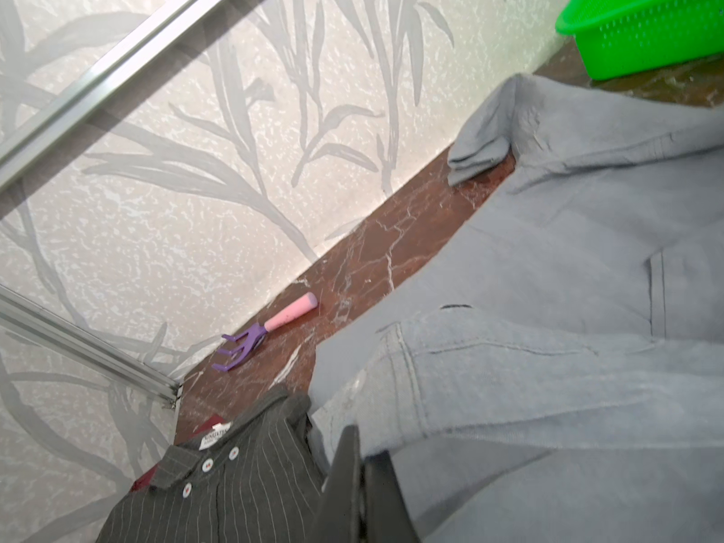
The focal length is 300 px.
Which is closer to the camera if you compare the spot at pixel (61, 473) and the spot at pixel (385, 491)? the spot at pixel (385, 491)
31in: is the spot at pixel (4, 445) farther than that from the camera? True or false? false
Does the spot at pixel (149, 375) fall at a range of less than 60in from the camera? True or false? true
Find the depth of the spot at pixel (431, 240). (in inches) 17.8in
